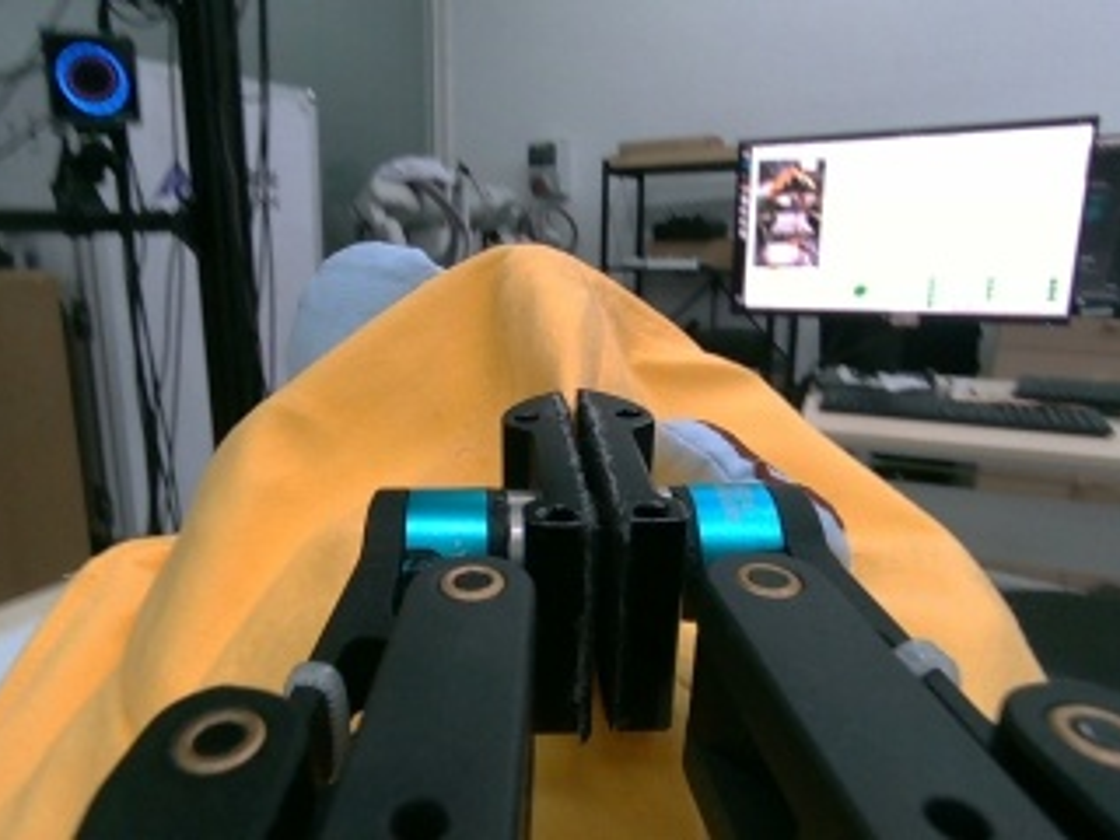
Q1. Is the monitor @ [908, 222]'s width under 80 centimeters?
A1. Yes

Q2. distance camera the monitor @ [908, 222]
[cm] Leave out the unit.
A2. 149

